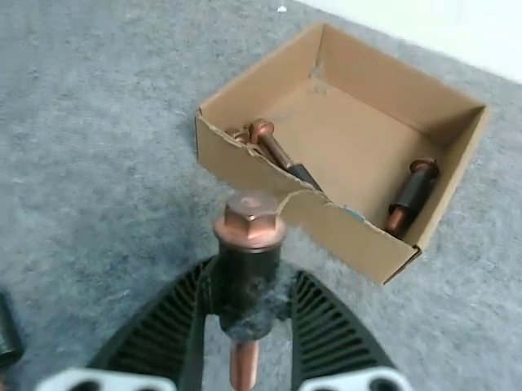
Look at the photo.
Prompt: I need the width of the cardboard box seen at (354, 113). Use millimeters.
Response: 152 millimeters

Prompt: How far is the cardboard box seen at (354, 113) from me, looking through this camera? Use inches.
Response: 12.6 inches

